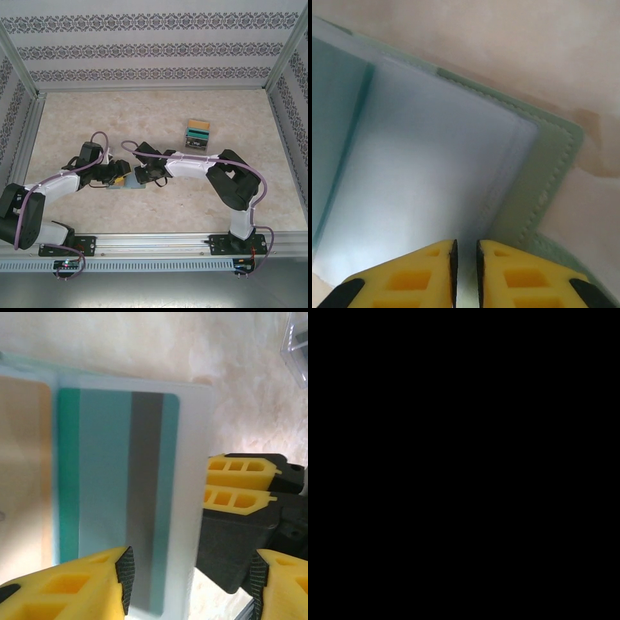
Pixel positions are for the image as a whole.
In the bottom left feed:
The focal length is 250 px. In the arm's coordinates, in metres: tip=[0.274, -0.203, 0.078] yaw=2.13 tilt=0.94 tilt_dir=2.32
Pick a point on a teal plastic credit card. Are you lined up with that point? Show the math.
Teal plastic credit card: at (112, 491)
Going straight down, the gripper lands at: (167, 547)
Gap right in the picture ≈ -0.008 m
Gap up in the picture ≈ 0.021 m
Picture right, in the arm's axes = (cos(yaw), sin(yaw)) = (cos(2.13), sin(2.13)) = (-0.531, 0.848)
Picture up, in the arm's axes = (-sin(yaw), cos(yaw)) = (-0.848, -0.531)
Move = gap right · picture right + gap up · picture up = -0.008 · (-0.531, 0.848) + 0.021 · (-0.848, -0.531) = (-0.014, -0.018) m
New position = tip + move = (0.274, -0.203) + (-0.014, -0.018) = (0.260, -0.221) m
Length of the move = √((-0.014)² + (-0.018)²) = 0.023 m
Lined up (within 0.02 m)? 0.023 ≥ 0.02, so no
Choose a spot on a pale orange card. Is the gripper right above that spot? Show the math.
Pale orange card: at (18, 471)
Going straight down, the gripper lands at: (167, 547)
Gap right in the picture ≈ -0.031 m
Gap up in the picture ≈ 0.031 m
Picture right, in the arm's axes = (cos(yaw), sin(yaw)) = (cos(2.13), sin(2.13)) = (-0.531, 0.848)
Picture up, in the arm's axes = (-sin(yaw), cos(yaw)) = (-0.848, -0.531)
Move = gap right · picture right + gap up · picture up = -0.031 · (-0.531, 0.848) + 0.031 · (-0.848, -0.531) = (-0.010, -0.043) m
New position = tip + move = (0.274, -0.203) + (-0.010, -0.043) = (0.264, -0.246) m
Length of the move = √((-0.010)² + (-0.043)²) = 0.044 m
Lined up (within 0.02 m)? 0.044 ≥ 0.02, so no
